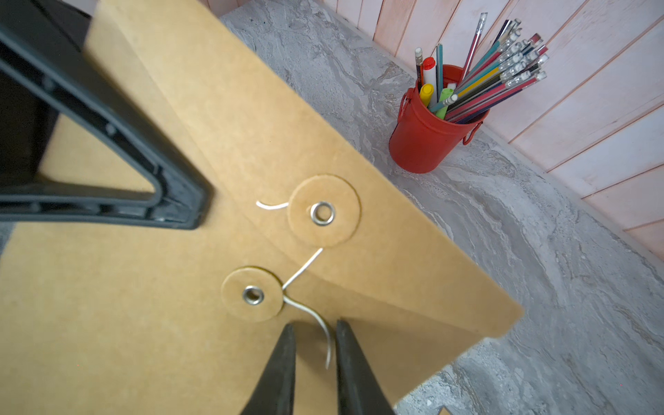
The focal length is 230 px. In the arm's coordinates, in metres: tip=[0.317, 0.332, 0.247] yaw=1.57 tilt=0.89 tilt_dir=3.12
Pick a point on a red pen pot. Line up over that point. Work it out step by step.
Red pen pot: pixel (425, 137)
Going straight down, the gripper lands at: (320, 336)
Offset right in the image ≈ 0.147 m
Offset up in the image ≈ 0.218 m
Image right, in the arm's axes = (cos(yaw), sin(yaw)) = (cos(1.57), sin(1.57)) = (0.001, 1.000)
Image up, in the arm's axes = (-sin(yaw), cos(yaw)) = (-1.000, 0.001)
Move = offset right × image right + offset up × image up = 0.147 × (0.001, 1.000) + 0.218 × (-1.000, 0.001) = (-0.218, 0.147) m
New position = tip + move = (0.317, 0.332) + (-0.218, 0.147) = (0.099, 0.479) m
Distance to move = √((-0.218)² + 0.147²) = 0.263 m
Lined up already (within 0.02 m)? 0.263 ≥ 0.02, so no
